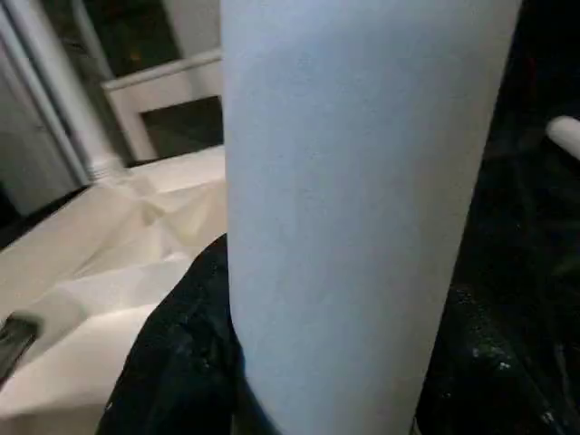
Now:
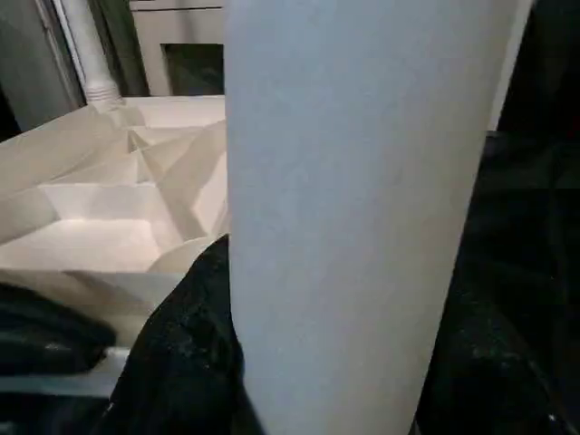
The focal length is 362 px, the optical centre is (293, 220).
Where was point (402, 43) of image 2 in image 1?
out of view
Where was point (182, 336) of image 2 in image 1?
on the gripper
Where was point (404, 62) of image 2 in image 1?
out of view
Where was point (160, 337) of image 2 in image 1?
on the gripper
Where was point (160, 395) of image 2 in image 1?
on the gripper
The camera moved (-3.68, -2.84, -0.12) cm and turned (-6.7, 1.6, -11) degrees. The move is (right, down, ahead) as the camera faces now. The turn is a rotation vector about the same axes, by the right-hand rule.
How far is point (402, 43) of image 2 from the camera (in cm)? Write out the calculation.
Match in image 1: out of view, so can't triangulate
Estimated depth ≈ 4.5 cm
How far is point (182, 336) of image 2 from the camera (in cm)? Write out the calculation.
Match in image 1: it moves with the camera, so can't triangulate
Estimated depth ≈ 6.4 cm
